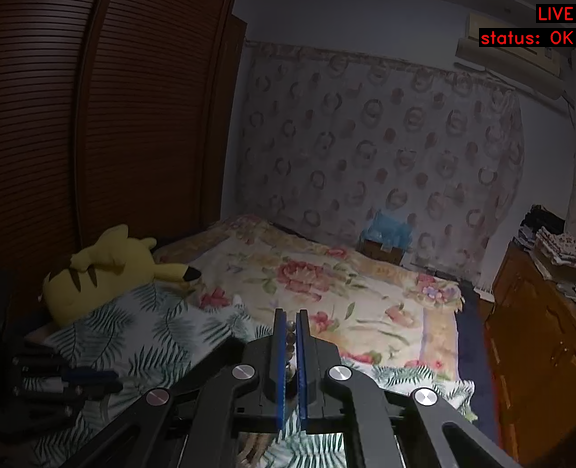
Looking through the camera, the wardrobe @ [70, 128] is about 0.69 metres away.
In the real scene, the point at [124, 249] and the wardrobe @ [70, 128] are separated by 0.51 metres, point to point.
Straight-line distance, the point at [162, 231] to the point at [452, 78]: 2.15 metres.
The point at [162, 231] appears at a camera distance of 1.27 metres.
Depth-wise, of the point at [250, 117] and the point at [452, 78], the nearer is the point at [452, 78].
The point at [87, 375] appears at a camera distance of 0.18 metres.
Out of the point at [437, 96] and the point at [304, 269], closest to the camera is the point at [304, 269].
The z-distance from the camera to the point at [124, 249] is 0.72 metres.
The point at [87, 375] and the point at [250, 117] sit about 2.34 metres from each other.
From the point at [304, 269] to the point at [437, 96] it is 1.57 metres.
